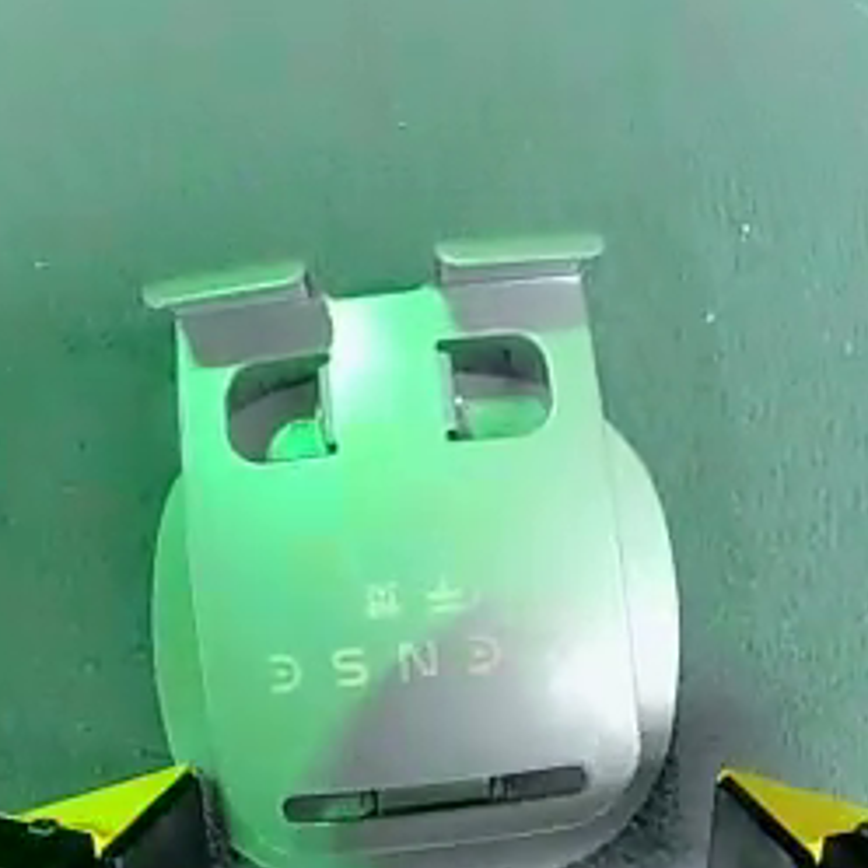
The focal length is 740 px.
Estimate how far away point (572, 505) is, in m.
0.098
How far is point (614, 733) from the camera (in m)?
0.096
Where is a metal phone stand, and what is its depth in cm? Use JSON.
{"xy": [411, 624], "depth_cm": 9.5}
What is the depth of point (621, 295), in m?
0.119
